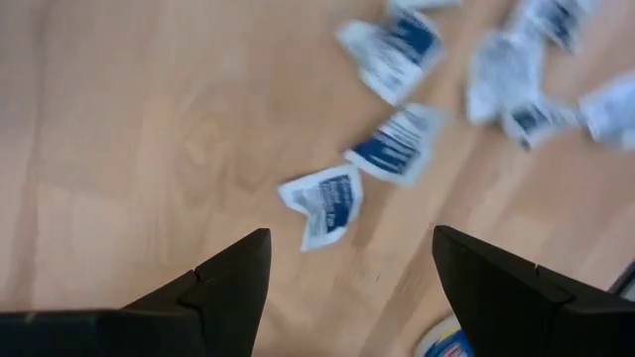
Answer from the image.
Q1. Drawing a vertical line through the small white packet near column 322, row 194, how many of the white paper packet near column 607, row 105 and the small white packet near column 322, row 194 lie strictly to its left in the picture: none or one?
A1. none

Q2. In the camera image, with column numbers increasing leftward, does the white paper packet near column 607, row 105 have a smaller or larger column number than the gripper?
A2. smaller

